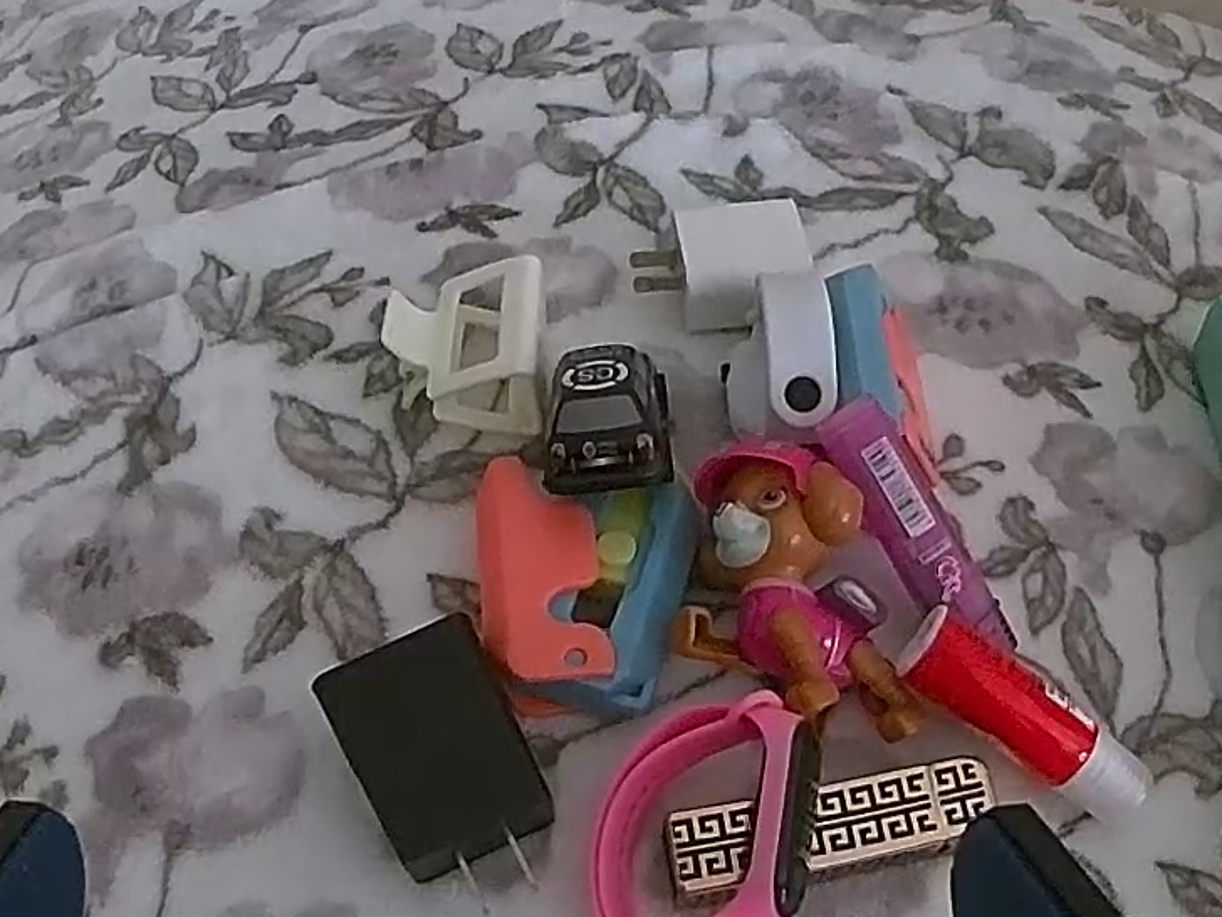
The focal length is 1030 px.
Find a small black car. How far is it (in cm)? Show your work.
Location: (613, 420)
Endpoints: (548, 420), (668, 420)
Span in pixels = 668 - 548 = 120 px
Real span ≈ 3.1 cm
Distance from the camera = focal length * real span / span in pixels = 1030 * 3.1 / 120 = 26.6 cm
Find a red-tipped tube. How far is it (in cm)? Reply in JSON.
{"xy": [986, 686], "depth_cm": 22.4}
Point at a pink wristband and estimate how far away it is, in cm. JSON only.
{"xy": [705, 731], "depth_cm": 23.1}
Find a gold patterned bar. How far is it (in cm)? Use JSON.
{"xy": [893, 815], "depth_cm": 22.2}
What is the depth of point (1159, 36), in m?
0.422
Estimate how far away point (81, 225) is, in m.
0.411
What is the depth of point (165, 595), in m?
0.295
